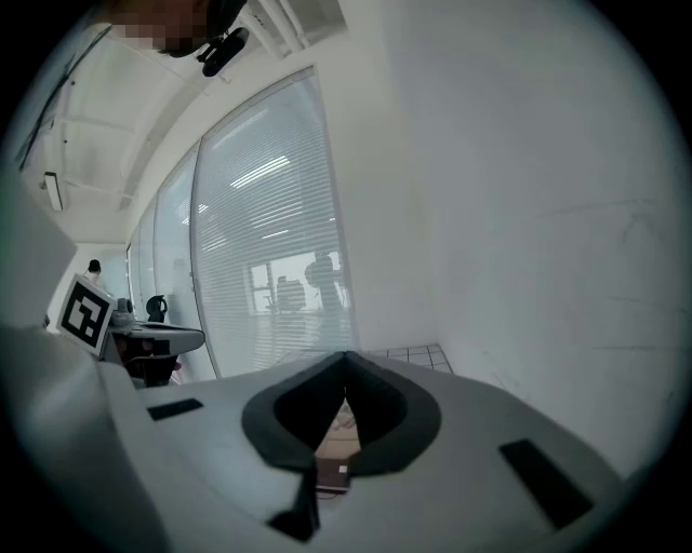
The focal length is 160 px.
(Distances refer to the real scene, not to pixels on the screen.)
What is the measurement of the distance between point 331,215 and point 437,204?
0.380 m

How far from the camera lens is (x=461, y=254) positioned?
26.7cm

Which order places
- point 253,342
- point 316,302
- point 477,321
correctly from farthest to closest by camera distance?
point 253,342
point 316,302
point 477,321

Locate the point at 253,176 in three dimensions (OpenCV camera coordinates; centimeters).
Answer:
(-47.1, -49.6, 69.3)

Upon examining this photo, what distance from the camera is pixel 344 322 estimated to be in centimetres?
61.9

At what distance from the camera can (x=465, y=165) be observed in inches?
7.30

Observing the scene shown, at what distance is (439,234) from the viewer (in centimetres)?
36.4

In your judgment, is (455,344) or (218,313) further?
(218,313)

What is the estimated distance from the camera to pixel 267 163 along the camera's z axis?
2.180 feet

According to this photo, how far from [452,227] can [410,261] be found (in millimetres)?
230

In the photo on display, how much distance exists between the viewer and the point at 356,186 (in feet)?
1.790

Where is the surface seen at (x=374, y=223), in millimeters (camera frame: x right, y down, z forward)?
(96, -173, 535)

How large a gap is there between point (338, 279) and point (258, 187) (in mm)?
601

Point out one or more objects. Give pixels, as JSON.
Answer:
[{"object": "brown book", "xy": [337, 432]}]

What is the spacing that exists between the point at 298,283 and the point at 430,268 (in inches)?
19.80

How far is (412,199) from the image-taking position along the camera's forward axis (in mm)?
492

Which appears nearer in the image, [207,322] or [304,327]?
[304,327]

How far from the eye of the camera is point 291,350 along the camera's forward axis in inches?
27.17
